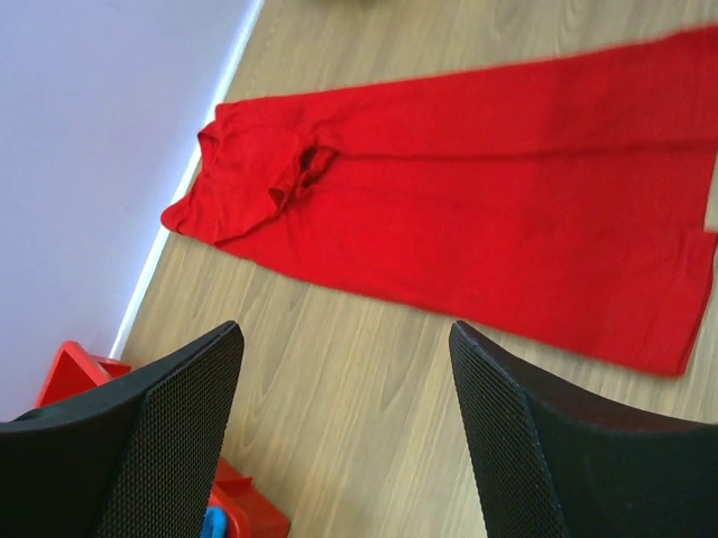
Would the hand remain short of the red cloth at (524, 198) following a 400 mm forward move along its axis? No
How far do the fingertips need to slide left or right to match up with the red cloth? 140 mm right, roughly.
